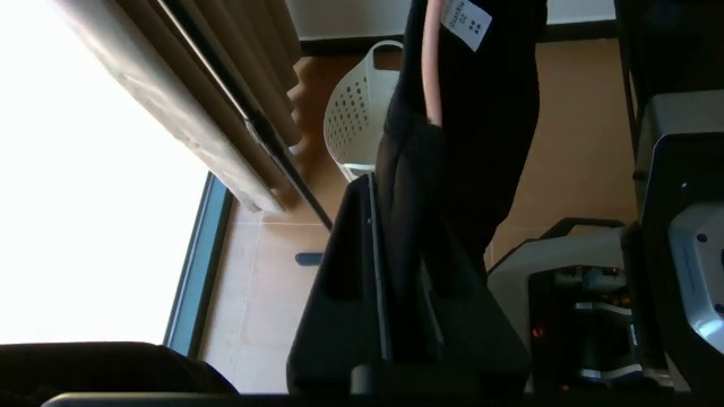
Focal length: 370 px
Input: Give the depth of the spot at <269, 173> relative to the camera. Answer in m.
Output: 1.233 m or so.
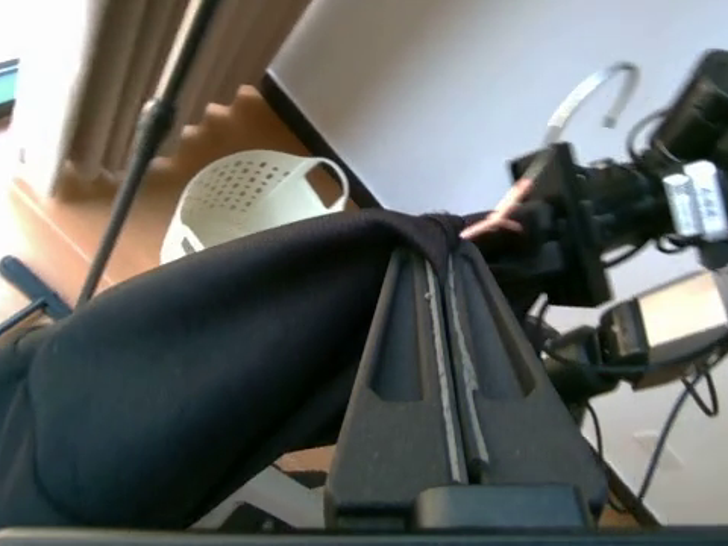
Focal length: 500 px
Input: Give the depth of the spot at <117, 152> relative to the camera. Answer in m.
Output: 1.235 m or so.
